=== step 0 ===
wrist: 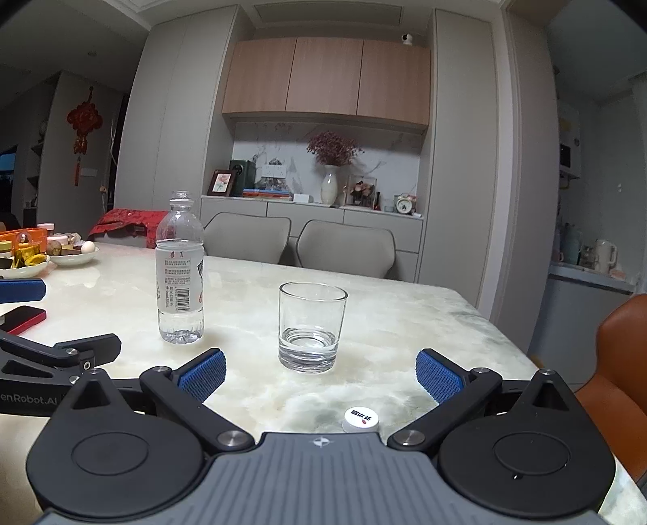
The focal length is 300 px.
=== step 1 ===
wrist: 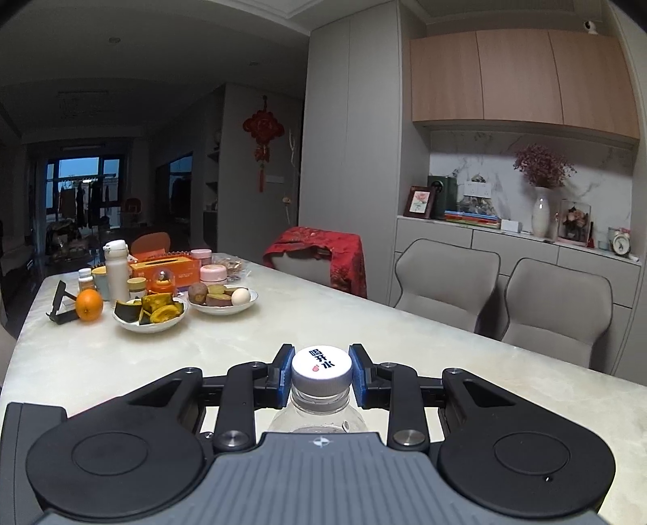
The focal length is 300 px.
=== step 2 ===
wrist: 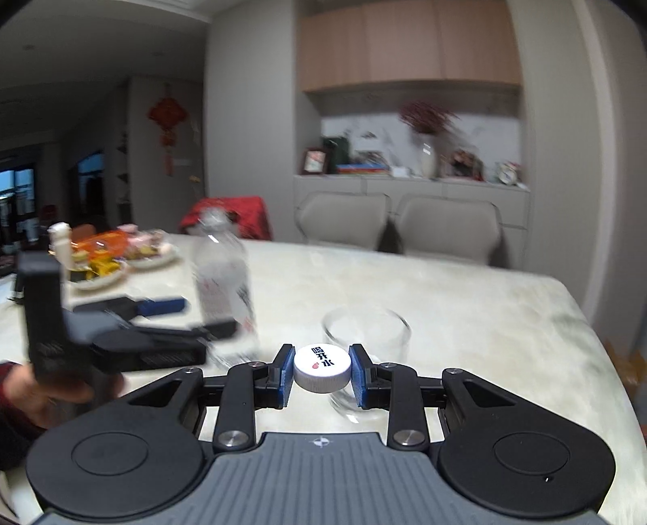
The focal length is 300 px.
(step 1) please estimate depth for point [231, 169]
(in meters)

3.15 m.

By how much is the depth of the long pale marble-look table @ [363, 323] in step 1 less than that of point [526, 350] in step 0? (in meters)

0.56 m.

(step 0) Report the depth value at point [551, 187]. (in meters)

1.11 m.

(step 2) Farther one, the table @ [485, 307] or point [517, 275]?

Point [517, 275].

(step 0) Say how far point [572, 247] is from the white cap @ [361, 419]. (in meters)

2.14 m.

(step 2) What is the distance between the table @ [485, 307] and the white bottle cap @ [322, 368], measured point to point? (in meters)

0.44 m.

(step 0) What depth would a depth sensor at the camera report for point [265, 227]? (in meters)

1.44 m.

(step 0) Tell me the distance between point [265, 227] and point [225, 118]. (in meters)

0.88 m.

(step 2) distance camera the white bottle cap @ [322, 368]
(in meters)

0.12 m.

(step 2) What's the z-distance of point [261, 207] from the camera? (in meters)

1.37 m.

